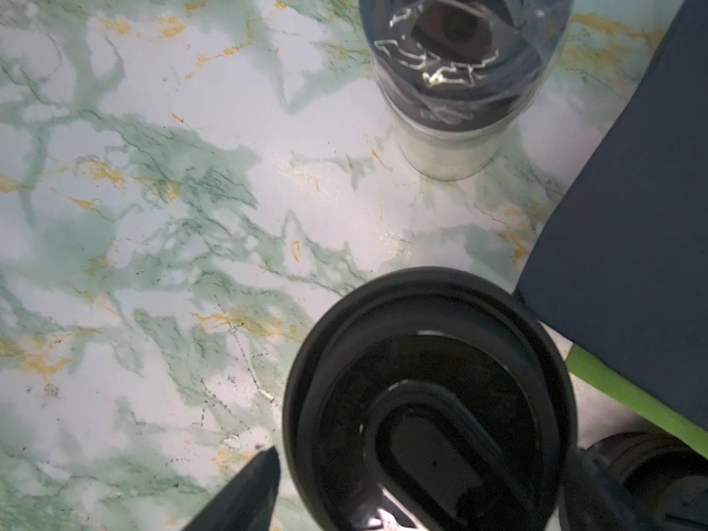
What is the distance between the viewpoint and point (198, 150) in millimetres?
240

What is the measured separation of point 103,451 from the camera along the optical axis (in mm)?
264

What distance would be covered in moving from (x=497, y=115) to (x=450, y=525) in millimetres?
113

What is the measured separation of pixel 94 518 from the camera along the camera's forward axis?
0.877 feet

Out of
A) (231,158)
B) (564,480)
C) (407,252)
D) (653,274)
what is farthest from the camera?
(231,158)

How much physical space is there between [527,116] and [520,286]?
0.384 feet

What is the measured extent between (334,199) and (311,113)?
5.0cm

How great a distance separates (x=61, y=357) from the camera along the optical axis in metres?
0.267

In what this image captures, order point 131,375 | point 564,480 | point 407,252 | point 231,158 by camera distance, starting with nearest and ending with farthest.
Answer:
1. point 564,480
2. point 407,252
3. point 231,158
4. point 131,375

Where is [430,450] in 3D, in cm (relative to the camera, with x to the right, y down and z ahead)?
(2.1, 4.5, 9.2)

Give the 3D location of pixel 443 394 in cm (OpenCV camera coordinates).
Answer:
(2.4, 3.2, 9.1)

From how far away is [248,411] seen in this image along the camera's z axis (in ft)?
0.790

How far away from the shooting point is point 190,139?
0.791 ft

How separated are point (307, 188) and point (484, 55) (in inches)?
5.68

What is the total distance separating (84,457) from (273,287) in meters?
0.162

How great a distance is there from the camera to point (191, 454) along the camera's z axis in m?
0.251

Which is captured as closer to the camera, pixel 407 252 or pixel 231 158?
pixel 407 252

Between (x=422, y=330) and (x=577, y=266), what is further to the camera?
(x=577, y=266)

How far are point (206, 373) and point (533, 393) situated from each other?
0.696ft

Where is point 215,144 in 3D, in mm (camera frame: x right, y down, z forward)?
(-81, -69, 238)

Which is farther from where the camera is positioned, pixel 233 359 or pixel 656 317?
pixel 233 359

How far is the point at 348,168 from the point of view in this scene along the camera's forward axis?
0.220 m

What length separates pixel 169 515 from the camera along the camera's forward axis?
256 mm
